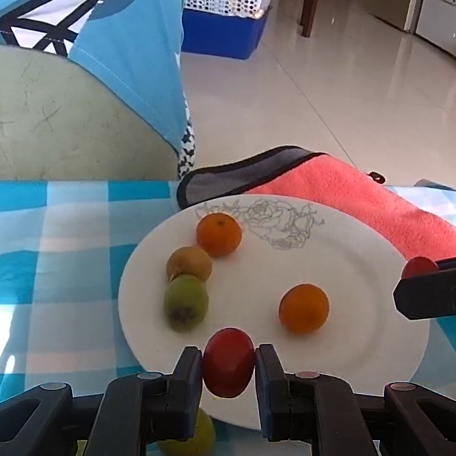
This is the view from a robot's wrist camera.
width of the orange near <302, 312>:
3.1 centimeters
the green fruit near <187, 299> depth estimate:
25.6 centimeters
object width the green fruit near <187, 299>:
2.7 centimeters
